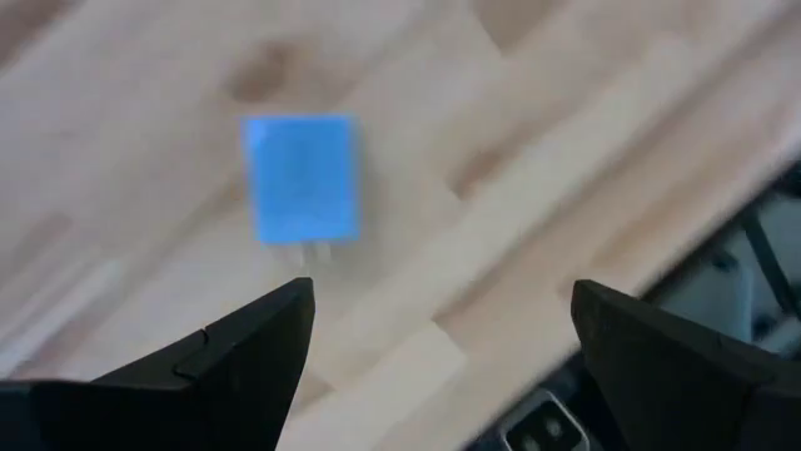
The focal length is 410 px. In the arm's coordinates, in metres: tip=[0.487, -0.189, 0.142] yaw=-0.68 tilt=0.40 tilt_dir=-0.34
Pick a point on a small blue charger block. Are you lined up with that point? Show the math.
Small blue charger block: at (298, 145)
Where the gripper would land: (356, 233)
Gap right in the image ≈ -0.023 m
Gap up in the image ≈ 0.040 m
Image right, in the arm's axes = (cos(yaw), sin(yaw)) = (cos(-0.68), sin(-0.68)) = (0.778, -0.629)
Image up, in the arm's axes = (-sin(yaw), cos(yaw)) = (0.629, 0.778)
Move = gap right × image right + gap up × image up = -0.023 × (0.778, -0.629) + 0.040 × (0.629, 0.778) = (0.007, 0.046) m
New position = tip + move = (0.487, -0.189) + (0.007, 0.046) = (0.494, -0.143) m
Distance to move = √(0.007² + 0.046²) = 0.047 m
Lined up (within 0.02 m)? 0.047 ≥ 0.02, so no
